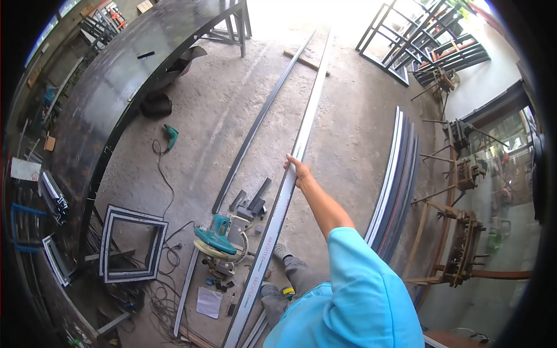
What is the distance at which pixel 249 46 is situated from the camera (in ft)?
5.581

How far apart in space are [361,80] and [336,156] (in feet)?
3.962

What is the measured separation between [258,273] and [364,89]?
2239 millimetres

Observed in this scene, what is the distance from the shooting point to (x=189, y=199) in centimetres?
132.7

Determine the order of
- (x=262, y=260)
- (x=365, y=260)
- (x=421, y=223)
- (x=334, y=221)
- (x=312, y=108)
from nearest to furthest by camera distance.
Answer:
(x=365, y=260)
(x=334, y=221)
(x=262, y=260)
(x=312, y=108)
(x=421, y=223)

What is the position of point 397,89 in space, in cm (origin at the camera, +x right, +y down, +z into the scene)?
(177.1, -129.1, 187.5)

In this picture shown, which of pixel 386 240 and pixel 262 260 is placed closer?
pixel 262 260

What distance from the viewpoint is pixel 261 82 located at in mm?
1602

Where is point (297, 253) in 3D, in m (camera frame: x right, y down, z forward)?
(0.185, 0.604, 1.349)

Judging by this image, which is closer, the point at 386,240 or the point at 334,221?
the point at 334,221

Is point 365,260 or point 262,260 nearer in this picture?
point 365,260

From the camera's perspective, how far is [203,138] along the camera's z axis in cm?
143.0

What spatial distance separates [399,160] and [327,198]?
5.406 feet

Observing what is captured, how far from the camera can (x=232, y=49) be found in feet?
5.450

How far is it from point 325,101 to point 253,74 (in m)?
0.799

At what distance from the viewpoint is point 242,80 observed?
1603mm

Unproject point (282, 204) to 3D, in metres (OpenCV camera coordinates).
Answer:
(0.029, 0.090, 0.620)

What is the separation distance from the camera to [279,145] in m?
1.506

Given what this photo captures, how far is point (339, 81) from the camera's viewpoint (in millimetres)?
1759

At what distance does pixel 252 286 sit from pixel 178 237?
1.030 metres

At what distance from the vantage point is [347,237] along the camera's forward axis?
32.5 centimetres

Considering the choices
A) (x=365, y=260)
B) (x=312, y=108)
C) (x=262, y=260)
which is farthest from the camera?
(x=312, y=108)

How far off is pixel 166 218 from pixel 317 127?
1.531 meters
